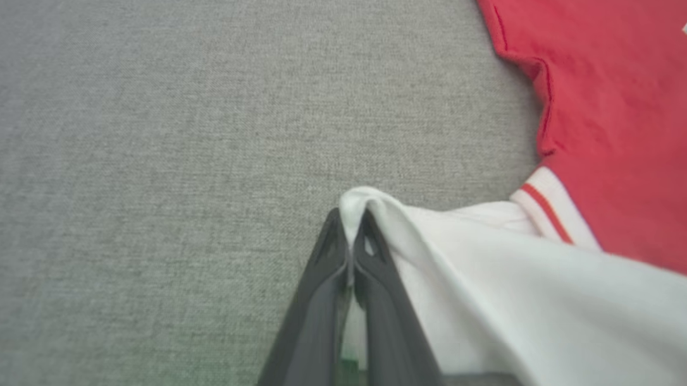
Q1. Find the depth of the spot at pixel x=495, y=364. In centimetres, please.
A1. 8.4 centimetres from the camera.

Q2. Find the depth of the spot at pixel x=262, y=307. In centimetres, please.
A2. 8.8 centimetres from the camera.

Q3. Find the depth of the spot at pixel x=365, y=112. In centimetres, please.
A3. 12.6 centimetres from the camera.

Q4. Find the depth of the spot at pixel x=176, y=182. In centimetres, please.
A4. 10.7 centimetres from the camera.

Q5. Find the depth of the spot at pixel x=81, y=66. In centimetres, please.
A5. 13.9 centimetres from the camera.

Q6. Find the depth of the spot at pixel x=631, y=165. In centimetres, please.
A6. 11.2 centimetres from the camera.

